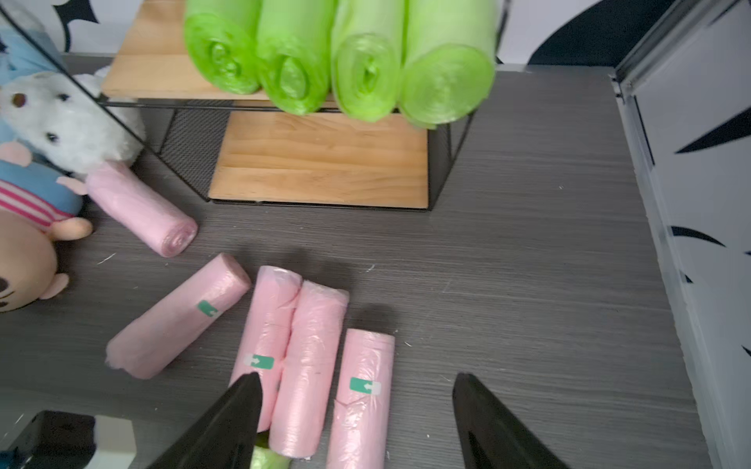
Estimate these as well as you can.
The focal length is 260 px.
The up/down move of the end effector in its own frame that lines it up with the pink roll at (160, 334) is 4.2 inches down.
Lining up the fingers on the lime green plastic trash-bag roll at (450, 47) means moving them 1.6 inches to the right and 4.2 inches up.
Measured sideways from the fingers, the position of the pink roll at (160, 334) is 7.8 inches to the left.
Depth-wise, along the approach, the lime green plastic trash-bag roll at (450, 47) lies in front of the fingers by 3.5 inches.
